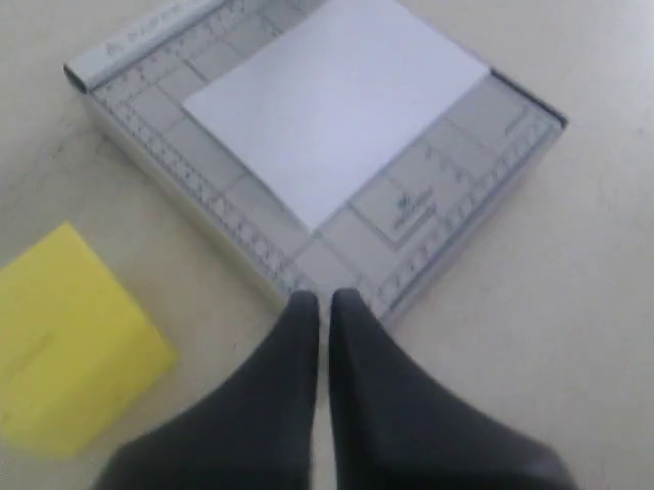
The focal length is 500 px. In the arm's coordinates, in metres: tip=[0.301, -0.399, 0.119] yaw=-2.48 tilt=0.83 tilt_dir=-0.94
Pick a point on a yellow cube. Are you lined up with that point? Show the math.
Yellow cube: at (83, 351)
Spot straight below the gripper: (318, 418)
Gap right in the picture ≈ -0.091 m
Gap up in the picture ≈ 0.017 m
Picture right, in the arm's axes = (cos(yaw), sin(yaw)) = (cos(-2.48), sin(-2.48)) = (-0.789, -0.614)
Picture up, in the arm's axes = (-sin(yaw), cos(yaw)) = (0.614, -0.789)
Move = gap right × picture right + gap up × picture up = -0.091 × (-0.789, -0.614) + 0.017 × (0.614, -0.789) = (0.082, 0.042) m
Target = tip + move = (0.301, -0.399) + (0.082, 0.042) = (0.383, -0.357) m
Distance to move = √(0.082² + 0.042²) = 0.092 m
Lined up (within 0.02 m)? 0.092 ≥ 0.02, so no
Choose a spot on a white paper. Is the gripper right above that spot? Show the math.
White paper: at (317, 112)
Spot straight below the gripper: (318, 418)
Gap right in the picture ≈ -0.004 m
Gap up in the picture ≈ 0.160 m
Picture right, in the arm's axes = (cos(yaw), sin(yaw)) = (cos(-2.48), sin(-2.48)) = (-0.789, -0.614)
Picture up, in the arm's axes = (-sin(yaw), cos(yaw)) = (0.614, -0.789)
Move = gap right × picture right + gap up × picture up = -0.004 × (-0.789, -0.614) + 0.160 × (0.614, -0.789) = (0.101, -0.124) m
Target = tip + move = (0.301, -0.399) + (0.101, -0.124) = (0.402, -0.523) m
Distance to move = √(0.101² + (-0.124)²) = 0.160 m
Lined up (within 0.02 m)? 0.160 ≥ 0.02, so no
